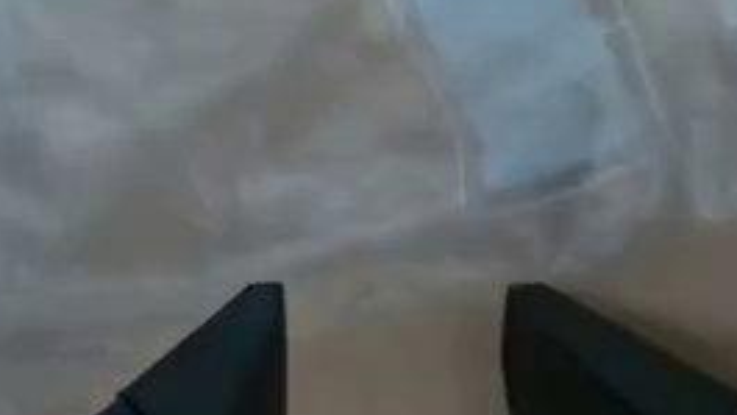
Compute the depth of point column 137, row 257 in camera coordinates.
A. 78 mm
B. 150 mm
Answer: B
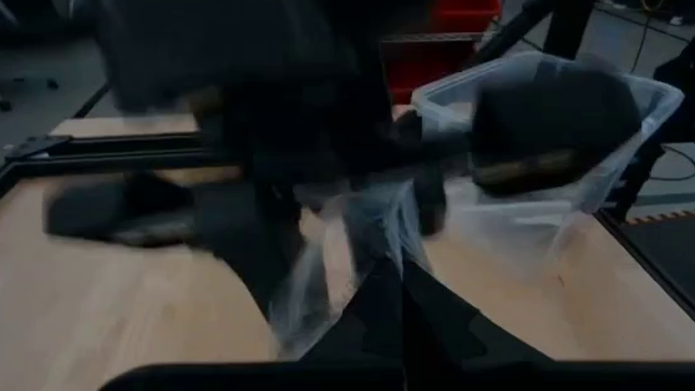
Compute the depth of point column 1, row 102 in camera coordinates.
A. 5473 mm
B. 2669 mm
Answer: B
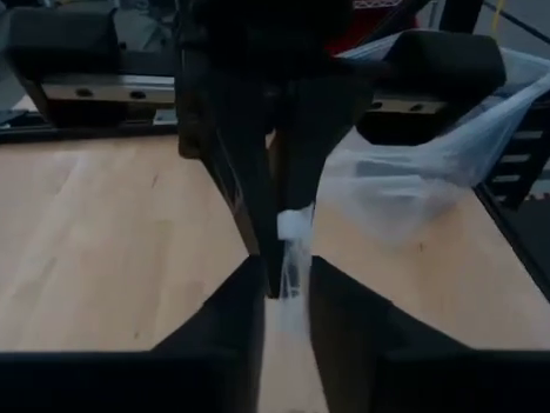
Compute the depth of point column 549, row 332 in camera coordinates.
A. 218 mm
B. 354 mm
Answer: B
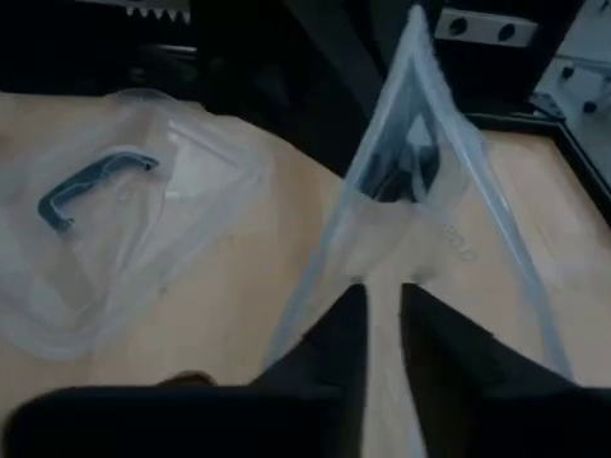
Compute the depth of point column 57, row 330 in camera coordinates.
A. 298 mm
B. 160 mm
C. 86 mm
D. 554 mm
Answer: A
